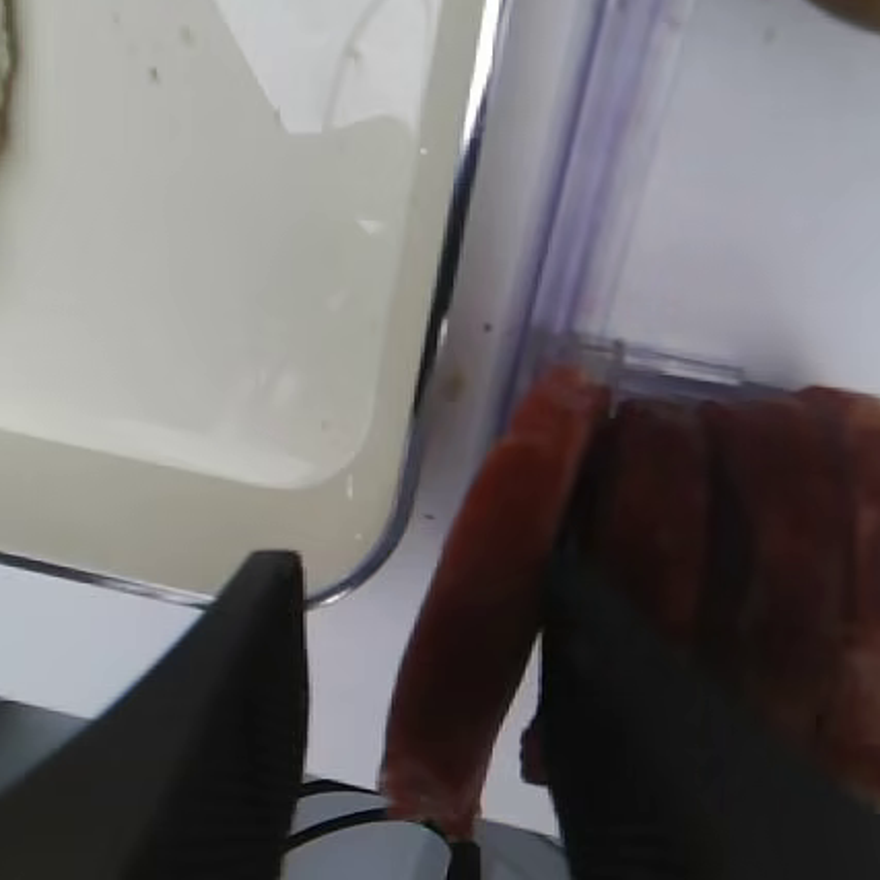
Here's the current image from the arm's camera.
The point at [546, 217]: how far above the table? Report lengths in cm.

0.0

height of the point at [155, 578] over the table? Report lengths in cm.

2.5

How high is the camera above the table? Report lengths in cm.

15.9

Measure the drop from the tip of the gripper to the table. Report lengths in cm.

6.4

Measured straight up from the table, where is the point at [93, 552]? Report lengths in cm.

2.2

